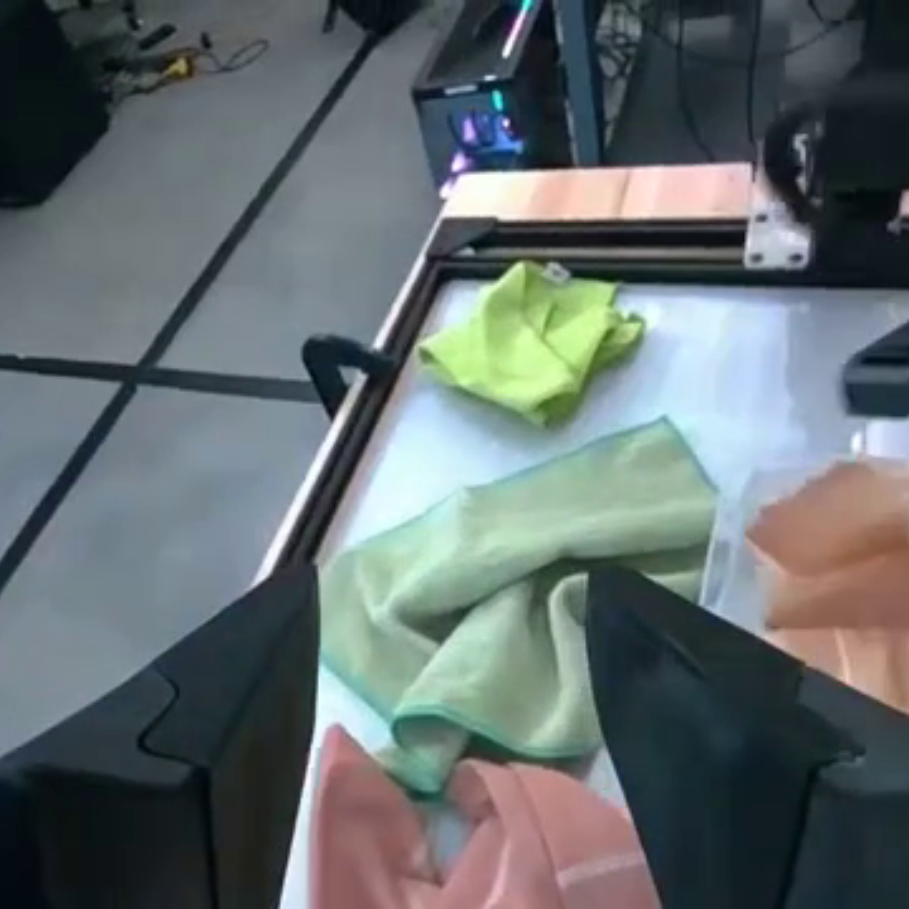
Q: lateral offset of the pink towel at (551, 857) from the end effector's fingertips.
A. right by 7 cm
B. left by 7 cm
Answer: A. right by 7 cm
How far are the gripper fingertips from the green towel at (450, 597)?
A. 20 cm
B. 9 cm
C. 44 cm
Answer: C. 44 cm
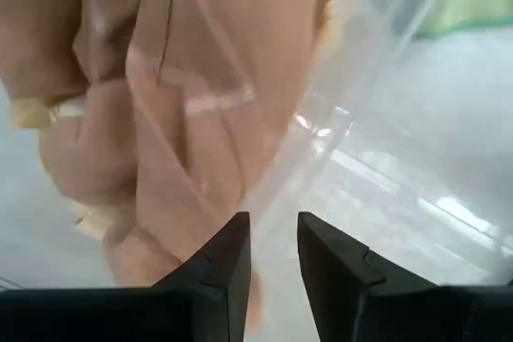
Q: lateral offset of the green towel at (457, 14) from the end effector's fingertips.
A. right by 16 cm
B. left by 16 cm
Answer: A. right by 16 cm
